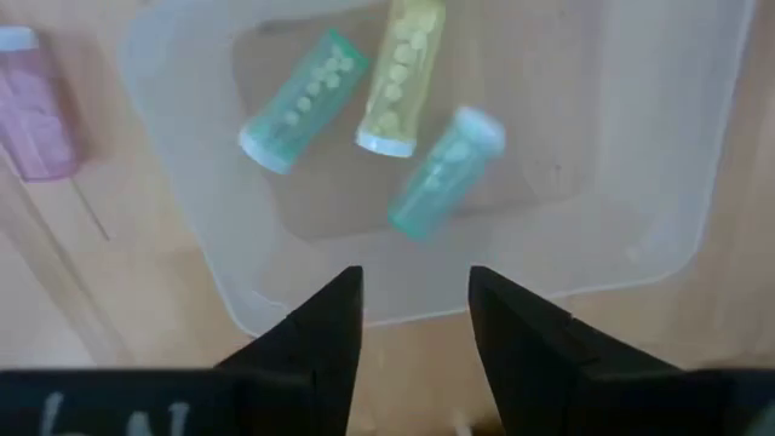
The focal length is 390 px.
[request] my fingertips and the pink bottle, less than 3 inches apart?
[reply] No
